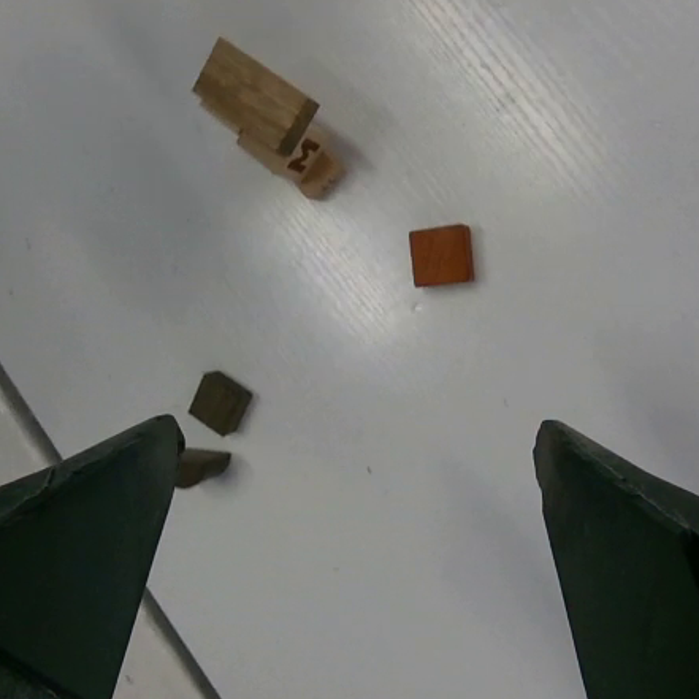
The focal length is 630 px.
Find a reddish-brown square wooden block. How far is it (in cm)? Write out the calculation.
Pixel: (439, 251)
Opposite edges: (413, 258), (471, 252)
Apparent size = √((471 − 413)² + (258 − 252)²) = 58 px
True size ≈ 3.1 cm
Distance from the camera = focal length × true size ÷ apparent size = 630 × 3.1 ÷ 58 = 33.7 cm
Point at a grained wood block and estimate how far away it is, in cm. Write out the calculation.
Pixel: (249, 97)
Opposite edges: (205, 66), (303, 133)
Apparent size = √((303 − 205)² + (133 − 66)²) = 119 px
True size ≈ 6.1 cm
Distance from the camera = focal length × true size ÷ apparent size = 630 × 6.1 ÷ 119 = 32.3 cm
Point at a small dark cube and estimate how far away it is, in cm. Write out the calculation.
Pixel: (222, 401)
Opposite edges: (208, 427), (231, 380)
Apparent size = √((231 − 208)² + (427 − 380)²) = 52 px
True size ≈ 3.2 cm
Distance from the camera = focal length × true size ÷ apparent size = 630 × 3.2 ÷ 52 = 38.8 cm
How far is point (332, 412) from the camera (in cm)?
37.1
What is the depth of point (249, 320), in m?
0.383
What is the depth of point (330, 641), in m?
0.389
